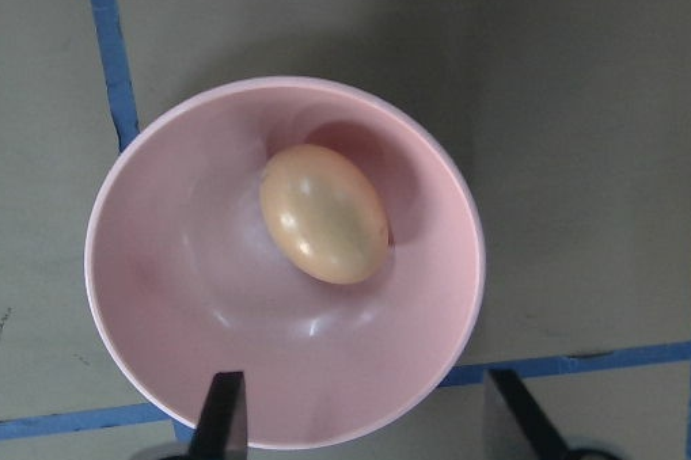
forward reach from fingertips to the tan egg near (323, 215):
2.8 inches
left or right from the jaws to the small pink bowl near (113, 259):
left
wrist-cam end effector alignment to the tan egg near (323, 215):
0.4 inches left; 1.4 inches up
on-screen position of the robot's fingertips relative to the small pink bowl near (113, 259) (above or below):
below
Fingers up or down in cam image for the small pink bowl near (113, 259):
up
